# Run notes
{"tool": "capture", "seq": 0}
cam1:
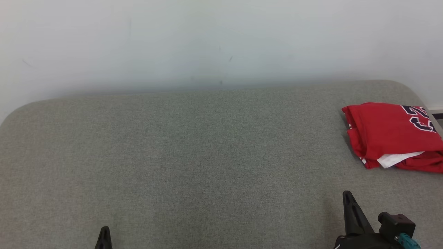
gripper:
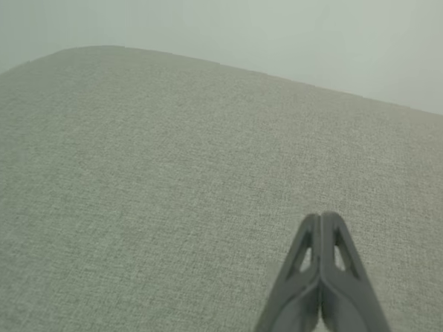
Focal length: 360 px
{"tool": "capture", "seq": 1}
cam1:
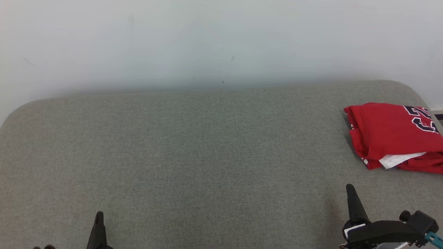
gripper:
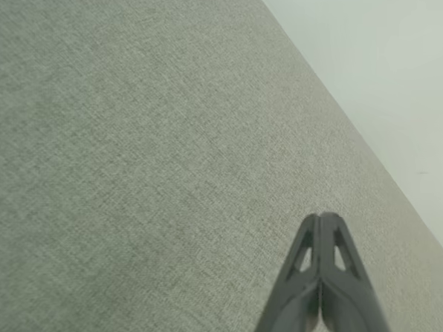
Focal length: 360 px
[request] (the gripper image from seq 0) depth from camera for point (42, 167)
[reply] About 28.0 cm.
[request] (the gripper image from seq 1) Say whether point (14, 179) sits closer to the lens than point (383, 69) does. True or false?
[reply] True.
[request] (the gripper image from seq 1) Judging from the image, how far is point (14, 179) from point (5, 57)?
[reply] About 6.8 cm.
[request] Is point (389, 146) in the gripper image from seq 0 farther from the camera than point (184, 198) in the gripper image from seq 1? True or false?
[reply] True.
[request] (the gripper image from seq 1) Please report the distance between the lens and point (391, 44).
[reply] About 53.2 cm.
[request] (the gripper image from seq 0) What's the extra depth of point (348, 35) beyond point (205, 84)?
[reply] About 16.1 cm.
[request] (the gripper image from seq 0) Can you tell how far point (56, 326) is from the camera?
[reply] About 18.2 cm.
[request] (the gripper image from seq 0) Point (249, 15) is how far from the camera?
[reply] About 61.4 cm.
